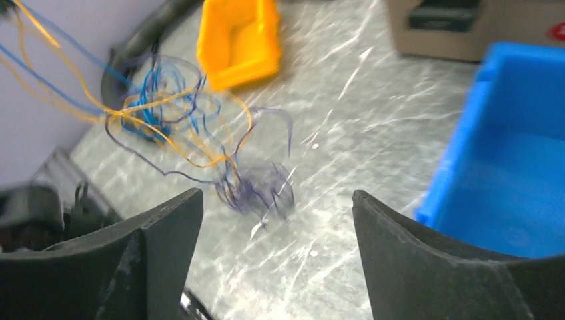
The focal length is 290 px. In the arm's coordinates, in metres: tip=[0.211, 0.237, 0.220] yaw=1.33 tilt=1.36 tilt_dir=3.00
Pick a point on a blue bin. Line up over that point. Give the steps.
Blue bin: at (493, 205)
Spot straight below the gripper: (357, 254)
Gap right in the image ≈ 0.142 m
Gap up in the image ≈ 0.039 m
Image right, in the arm's axes = (cos(yaw), sin(yaw)) = (cos(1.33), sin(1.33)) = (0.238, 0.971)
Image up, in the arm's axes = (-sin(yaw), cos(yaw)) = (-0.971, 0.238)
Move = gap right * image right + gap up * image up = 0.142 * (0.238, 0.971) + 0.039 * (-0.971, 0.238) = (-0.004, 0.147) m
New position = tip + move = (0.211, 0.237) + (-0.004, 0.147) = (0.207, 0.384) m
Distance to move = sqrt((-0.004)^2 + 0.147^2) = 0.147 m
Already lined up (within 0.02 m)? 0.147 >= 0.02, so no
